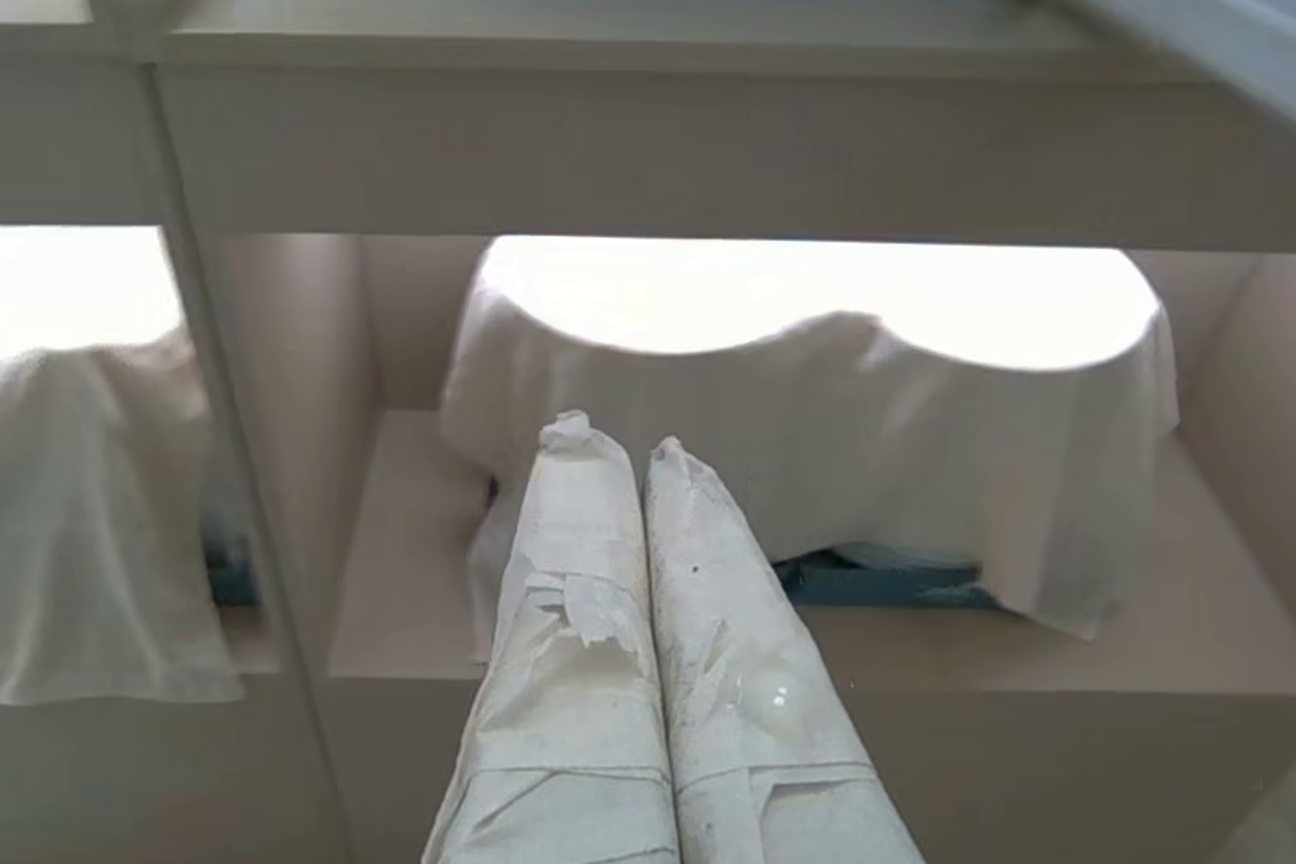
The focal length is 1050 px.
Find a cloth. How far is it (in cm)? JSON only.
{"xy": [917, 391], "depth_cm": 73.0}
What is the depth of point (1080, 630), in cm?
85.5
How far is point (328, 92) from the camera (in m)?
0.49
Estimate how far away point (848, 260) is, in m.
0.77
